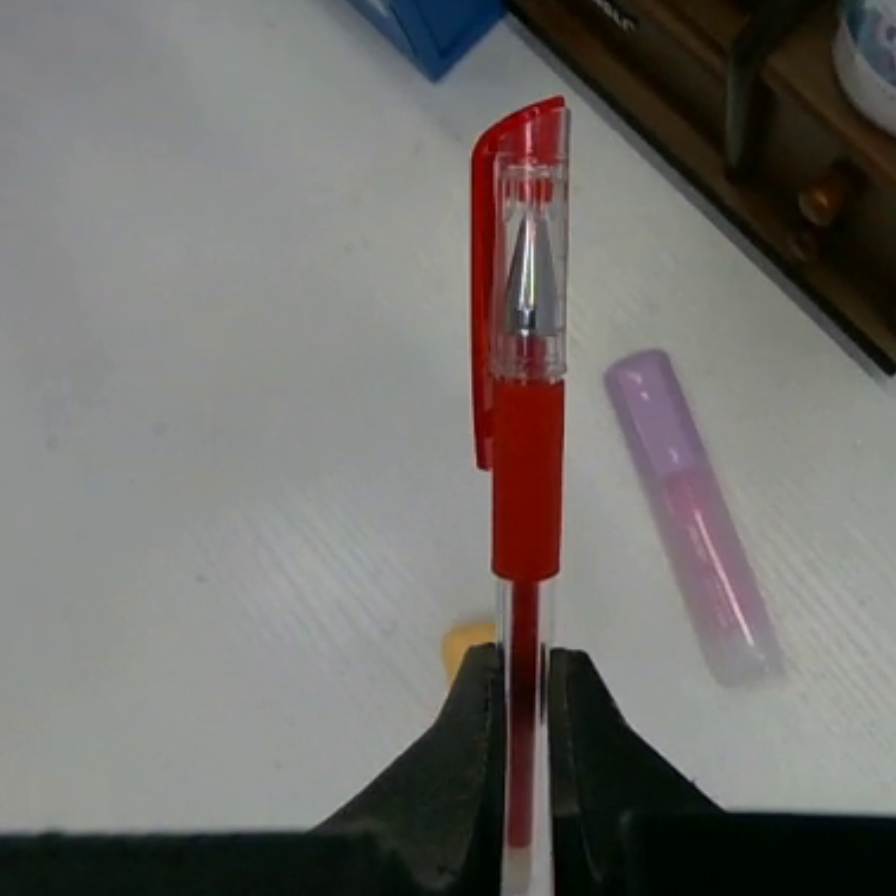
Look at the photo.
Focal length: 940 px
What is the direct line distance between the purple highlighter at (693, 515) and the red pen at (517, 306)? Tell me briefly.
Roughly 0.203 m.
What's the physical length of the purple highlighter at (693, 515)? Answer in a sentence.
I'd say 0.118 m.
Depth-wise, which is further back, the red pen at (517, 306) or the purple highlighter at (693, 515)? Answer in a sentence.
I think the purple highlighter.
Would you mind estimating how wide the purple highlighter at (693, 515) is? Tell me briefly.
roughly 0.024 m
